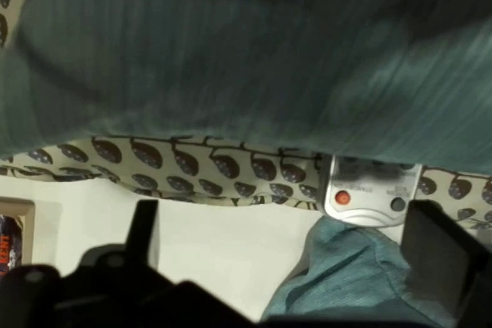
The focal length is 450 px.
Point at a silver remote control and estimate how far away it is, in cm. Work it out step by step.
Pixel: (369, 196)
Opposite edges: (326, 188), (412, 197)
Size in the image = √((412 − 326)² + (197 − 188)²) = 86 px
True size ≈ 4.4 cm
Depth = focal length × true size ÷ size in the image = 450 × 4.4 ÷ 86 = 23.0 cm
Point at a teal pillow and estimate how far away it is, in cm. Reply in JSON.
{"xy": [258, 63], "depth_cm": 11.8}
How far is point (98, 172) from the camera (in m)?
0.268
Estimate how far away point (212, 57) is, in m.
0.117
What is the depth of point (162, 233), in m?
0.383
